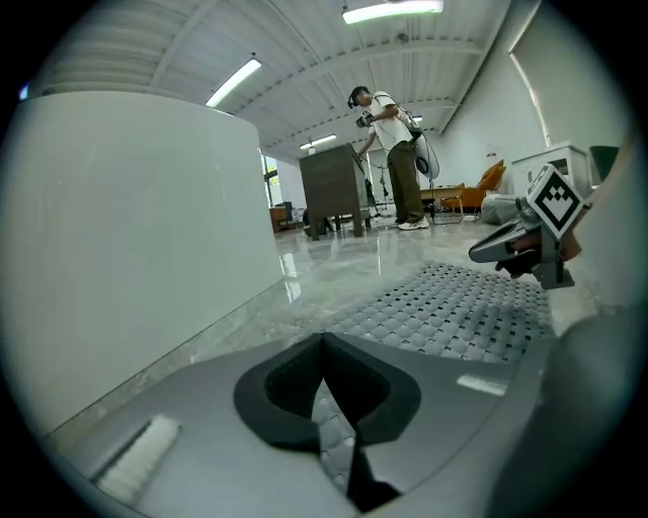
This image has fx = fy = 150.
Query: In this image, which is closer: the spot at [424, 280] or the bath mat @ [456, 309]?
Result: The spot at [424, 280] and the bath mat @ [456, 309] differ in depth, and the closer of them is the bath mat @ [456, 309].
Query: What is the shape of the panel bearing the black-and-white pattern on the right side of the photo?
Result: Square
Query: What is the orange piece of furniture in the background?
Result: A chair
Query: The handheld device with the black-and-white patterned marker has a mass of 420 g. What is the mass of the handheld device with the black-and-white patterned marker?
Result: The handheld device has a mass of 420 g.
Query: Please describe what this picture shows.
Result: A fisheye view from a gripper shows a grey textured mat on a shiny floor, a large white surface on the left, a handheld device with a patterned marker on the right, and a person standing beside a cabinet in a bright room.
